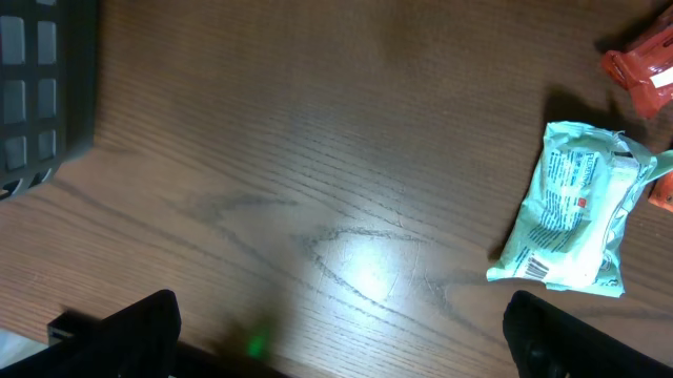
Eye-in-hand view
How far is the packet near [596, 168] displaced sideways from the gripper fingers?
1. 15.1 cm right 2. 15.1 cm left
1

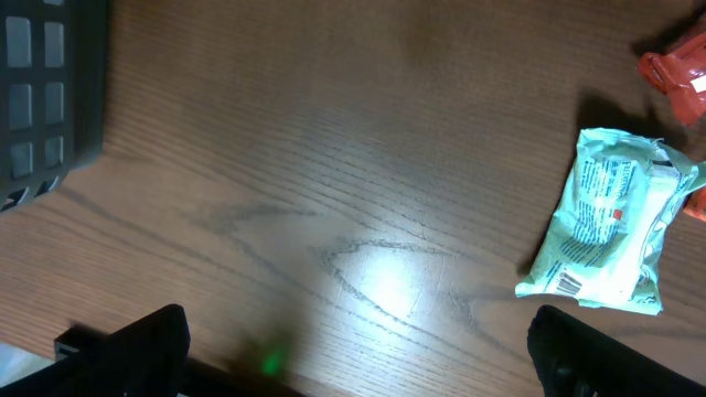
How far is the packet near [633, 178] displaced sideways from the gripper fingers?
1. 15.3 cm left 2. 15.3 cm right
2

